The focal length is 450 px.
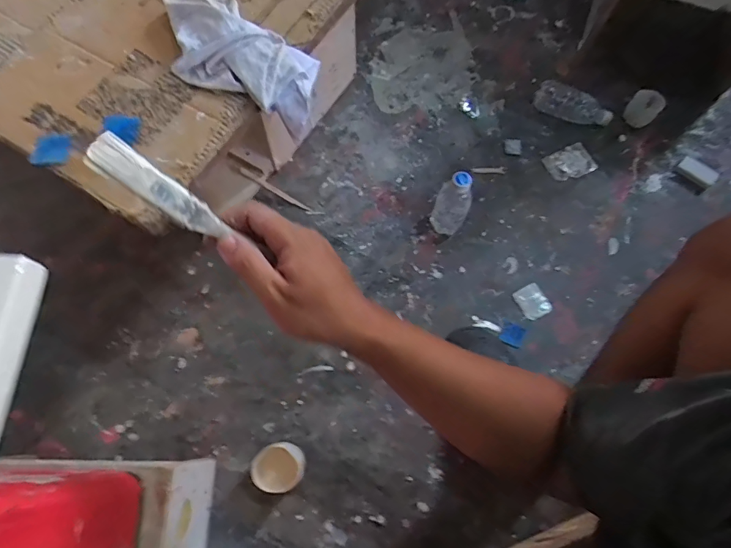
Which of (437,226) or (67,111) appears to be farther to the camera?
(437,226)

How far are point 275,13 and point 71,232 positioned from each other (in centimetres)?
60.7

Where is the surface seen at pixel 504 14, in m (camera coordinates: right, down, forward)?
(0.331, -0.618, 1.063)

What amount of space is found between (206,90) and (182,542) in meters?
0.576

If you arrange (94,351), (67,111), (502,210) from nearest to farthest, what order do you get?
1. (67,111)
2. (94,351)
3. (502,210)

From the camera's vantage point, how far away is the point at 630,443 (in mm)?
323

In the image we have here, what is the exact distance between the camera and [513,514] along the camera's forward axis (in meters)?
0.710

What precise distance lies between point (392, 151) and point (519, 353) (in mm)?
481

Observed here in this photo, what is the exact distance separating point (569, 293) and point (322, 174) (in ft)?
1.777

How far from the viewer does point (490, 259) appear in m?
0.874

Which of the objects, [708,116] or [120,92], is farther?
[708,116]

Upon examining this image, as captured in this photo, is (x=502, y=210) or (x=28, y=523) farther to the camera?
(x=502, y=210)

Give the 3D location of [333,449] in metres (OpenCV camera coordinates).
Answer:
(-0.053, 0.293, 0.743)

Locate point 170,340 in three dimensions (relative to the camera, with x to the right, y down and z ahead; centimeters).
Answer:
(-35.3, 12.2, 80.9)

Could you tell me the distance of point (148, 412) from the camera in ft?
2.532

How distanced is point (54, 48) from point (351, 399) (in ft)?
2.095

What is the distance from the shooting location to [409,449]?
0.742 m

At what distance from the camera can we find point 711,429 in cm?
26.1

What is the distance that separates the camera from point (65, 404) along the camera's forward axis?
76.4cm

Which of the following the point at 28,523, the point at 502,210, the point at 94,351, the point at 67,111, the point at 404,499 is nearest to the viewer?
the point at 28,523

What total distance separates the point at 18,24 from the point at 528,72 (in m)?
0.962

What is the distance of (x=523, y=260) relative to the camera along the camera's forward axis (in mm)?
875

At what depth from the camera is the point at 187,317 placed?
0.821m
